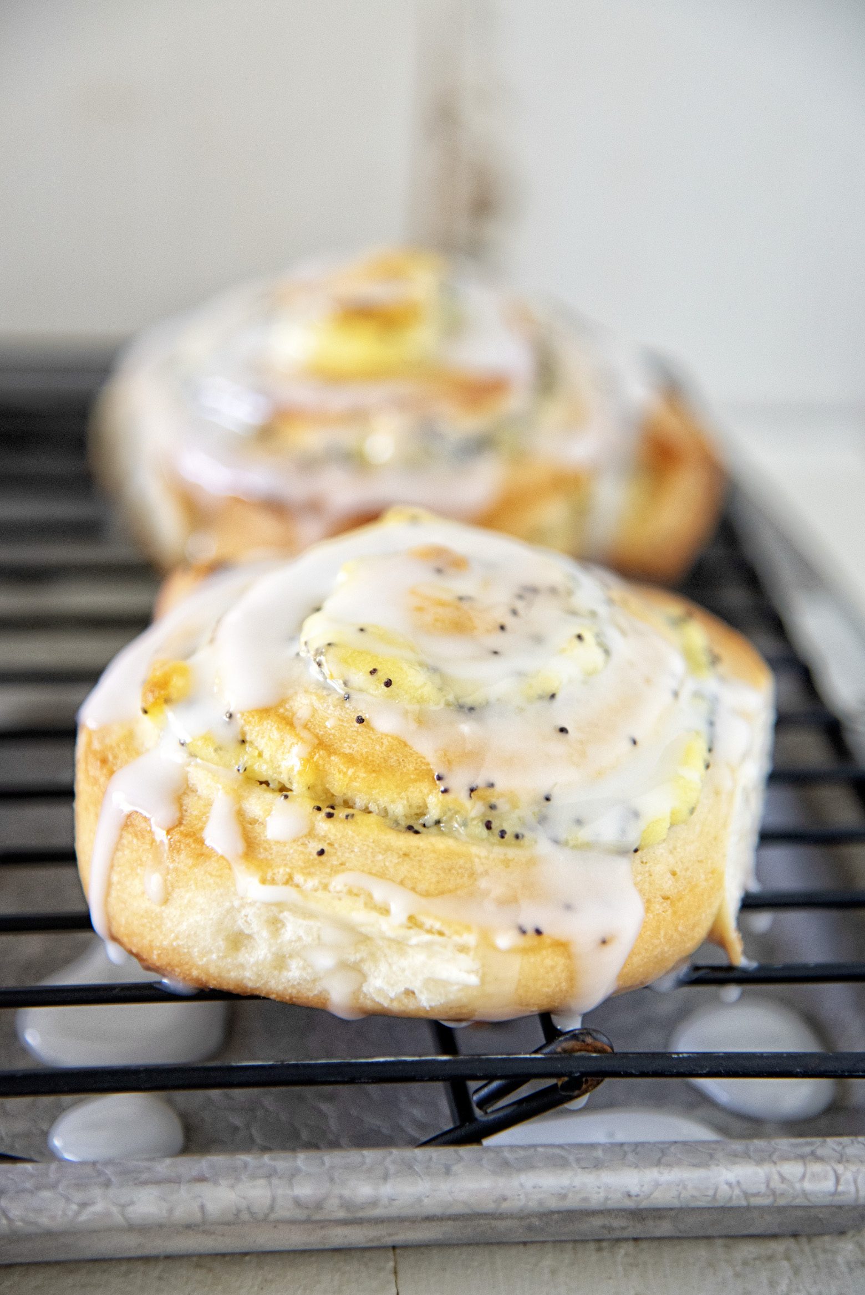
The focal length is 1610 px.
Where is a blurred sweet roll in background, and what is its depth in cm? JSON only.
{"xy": [403, 420], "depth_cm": 26.8}
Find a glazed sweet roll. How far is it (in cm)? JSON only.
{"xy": [422, 778], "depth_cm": 18.5}
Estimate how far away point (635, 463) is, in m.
0.286
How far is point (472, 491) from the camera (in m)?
0.265
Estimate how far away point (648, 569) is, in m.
0.293
